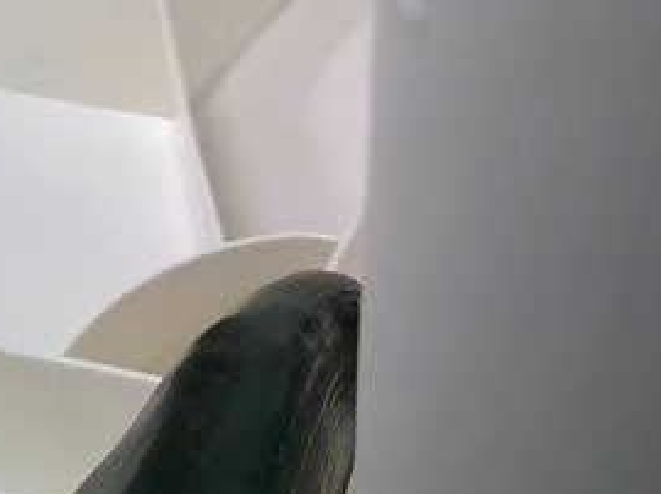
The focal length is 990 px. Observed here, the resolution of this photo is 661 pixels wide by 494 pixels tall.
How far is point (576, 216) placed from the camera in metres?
0.06

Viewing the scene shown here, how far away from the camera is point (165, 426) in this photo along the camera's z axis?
6.9 centimetres

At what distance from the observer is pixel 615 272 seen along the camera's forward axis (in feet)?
0.19

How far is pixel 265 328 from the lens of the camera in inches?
3.02

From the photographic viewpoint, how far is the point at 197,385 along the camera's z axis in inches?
2.84

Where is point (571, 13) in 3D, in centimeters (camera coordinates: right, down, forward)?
(1.3, -1.2, 5.0)

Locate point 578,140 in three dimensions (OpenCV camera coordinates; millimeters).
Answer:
(14, -6, 54)

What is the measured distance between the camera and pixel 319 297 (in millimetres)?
81

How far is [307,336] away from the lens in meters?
0.08

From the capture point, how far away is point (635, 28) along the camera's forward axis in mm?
50

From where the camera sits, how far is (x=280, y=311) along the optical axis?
0.08m
